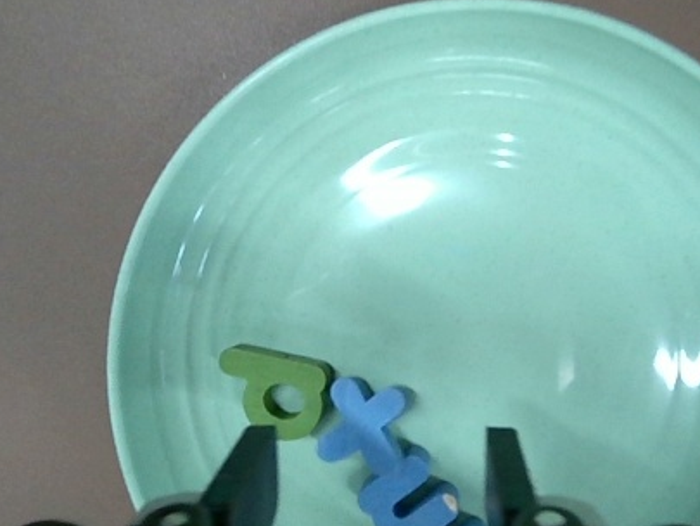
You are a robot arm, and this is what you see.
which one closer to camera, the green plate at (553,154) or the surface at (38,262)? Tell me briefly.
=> Closer: the green plate at (553,154)
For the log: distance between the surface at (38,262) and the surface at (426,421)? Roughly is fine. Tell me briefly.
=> Somewhere around 13 cm.
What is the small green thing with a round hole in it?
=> It looks like a toy letter, shaped like an a or d.
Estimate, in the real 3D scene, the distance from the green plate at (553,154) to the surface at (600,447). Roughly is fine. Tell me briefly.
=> It's about 9 cm.
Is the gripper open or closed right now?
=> It is open.
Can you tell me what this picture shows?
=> A gripper is reaching over a shiny, pale green plate that holds a few green and blue toy letters, on a brownish surface.
